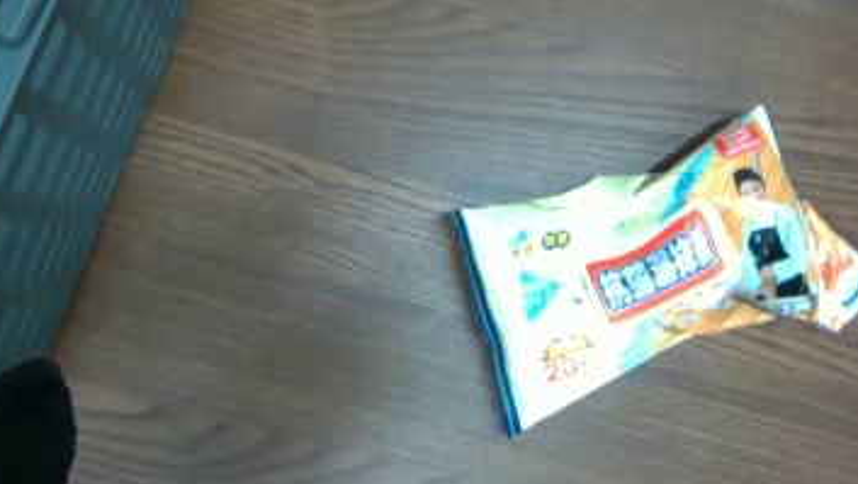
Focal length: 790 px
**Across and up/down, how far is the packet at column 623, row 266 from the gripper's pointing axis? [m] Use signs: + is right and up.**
0.090, -0.210

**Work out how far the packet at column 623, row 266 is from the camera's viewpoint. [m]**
0.471

